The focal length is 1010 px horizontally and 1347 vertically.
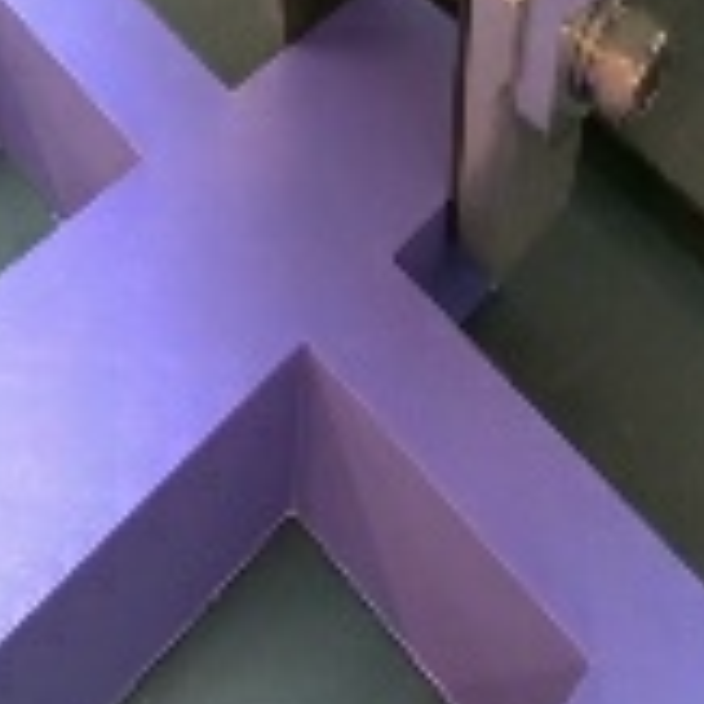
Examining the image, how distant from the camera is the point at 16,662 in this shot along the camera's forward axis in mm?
106

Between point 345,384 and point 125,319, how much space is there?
0.027 m

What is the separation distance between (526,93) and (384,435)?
0.035 meters

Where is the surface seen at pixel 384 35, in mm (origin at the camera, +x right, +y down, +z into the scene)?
(5, -36, 151)

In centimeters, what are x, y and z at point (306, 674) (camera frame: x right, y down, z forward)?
(-0.6, 3.2, 13.5)

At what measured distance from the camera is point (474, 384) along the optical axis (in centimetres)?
12.2

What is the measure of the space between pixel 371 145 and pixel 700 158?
0.062 m

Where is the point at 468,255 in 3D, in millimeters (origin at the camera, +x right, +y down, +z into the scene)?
(17, -11, 147)

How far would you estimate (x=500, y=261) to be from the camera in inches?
5.81

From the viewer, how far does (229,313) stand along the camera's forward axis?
0.408ft

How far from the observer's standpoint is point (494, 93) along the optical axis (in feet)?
0.394

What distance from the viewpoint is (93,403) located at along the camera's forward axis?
0.115m

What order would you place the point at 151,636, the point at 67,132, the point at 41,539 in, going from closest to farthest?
the point at 41,539 < the point at 151,636 < the point at 67,132

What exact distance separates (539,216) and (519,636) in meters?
0.051

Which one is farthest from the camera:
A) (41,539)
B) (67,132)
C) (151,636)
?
(67,132)

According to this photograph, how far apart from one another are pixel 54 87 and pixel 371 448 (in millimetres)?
63

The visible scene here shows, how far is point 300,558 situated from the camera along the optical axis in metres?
0.143

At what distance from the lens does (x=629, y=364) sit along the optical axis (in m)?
0.163

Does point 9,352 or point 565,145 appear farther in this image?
point 565,145

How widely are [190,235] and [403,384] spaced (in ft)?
0.103

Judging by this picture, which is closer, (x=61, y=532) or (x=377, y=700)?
(x=61, y=532)

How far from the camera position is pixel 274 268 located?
12.9 centimetres

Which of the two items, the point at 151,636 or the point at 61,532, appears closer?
the point at 61,532
